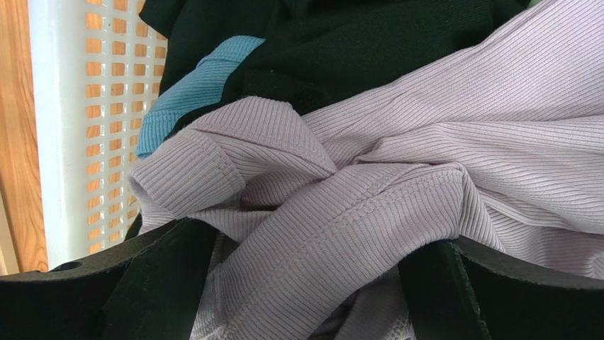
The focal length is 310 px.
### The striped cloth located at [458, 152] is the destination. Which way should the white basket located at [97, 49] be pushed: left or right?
right

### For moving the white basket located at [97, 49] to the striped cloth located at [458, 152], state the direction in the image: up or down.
down

